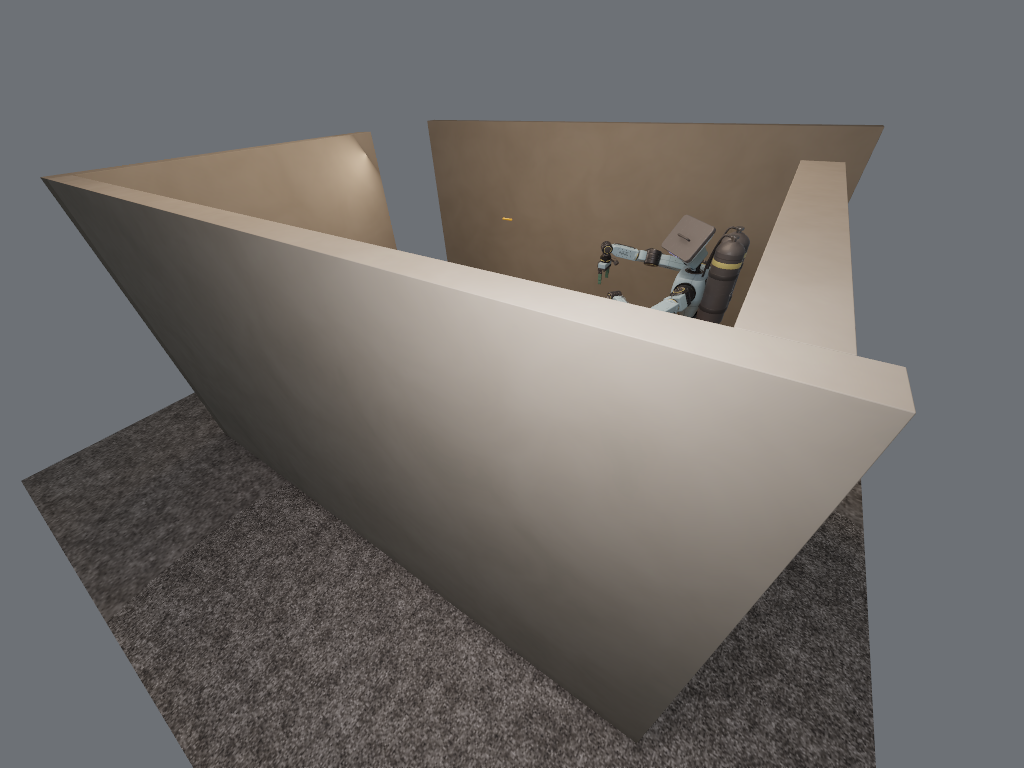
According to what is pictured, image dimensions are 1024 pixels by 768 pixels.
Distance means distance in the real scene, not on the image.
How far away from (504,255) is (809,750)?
422.8cm

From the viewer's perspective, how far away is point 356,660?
1.836 meters

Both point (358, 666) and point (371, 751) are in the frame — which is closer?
point (371, 751)

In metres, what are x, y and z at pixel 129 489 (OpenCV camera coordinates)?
(-2.684, 0.740, 2.686)

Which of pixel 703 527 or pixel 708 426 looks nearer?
pixel 708 426

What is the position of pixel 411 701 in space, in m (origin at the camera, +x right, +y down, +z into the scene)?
(-0.448, 1.416, 1.706)

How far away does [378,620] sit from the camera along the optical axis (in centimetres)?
197.0

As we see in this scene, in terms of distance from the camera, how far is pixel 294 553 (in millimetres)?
2271

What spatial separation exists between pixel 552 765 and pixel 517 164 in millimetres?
4200

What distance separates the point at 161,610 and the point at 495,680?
1.829m

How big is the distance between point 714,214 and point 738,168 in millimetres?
330

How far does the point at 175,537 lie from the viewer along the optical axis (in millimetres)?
2381

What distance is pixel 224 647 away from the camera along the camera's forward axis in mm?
1900

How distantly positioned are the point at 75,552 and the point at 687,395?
11.650 ft

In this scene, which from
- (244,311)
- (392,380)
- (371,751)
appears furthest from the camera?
(371,751)

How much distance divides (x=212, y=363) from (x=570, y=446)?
217.2 cm

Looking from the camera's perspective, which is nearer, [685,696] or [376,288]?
[376,288]

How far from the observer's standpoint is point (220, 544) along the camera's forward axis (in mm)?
2333

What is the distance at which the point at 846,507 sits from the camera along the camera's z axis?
93.45 inches

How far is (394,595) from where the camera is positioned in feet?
6.769

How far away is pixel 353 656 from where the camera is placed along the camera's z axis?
6.067 feet

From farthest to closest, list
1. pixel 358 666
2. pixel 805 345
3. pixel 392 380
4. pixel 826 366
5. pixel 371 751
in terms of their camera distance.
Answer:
pixel 358 666 > pixel 371 751 > pixel 392 380 > pixel 805 345 > pixel 826 366

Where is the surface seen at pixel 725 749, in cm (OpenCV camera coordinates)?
(86.4, 148.0, 154.9)
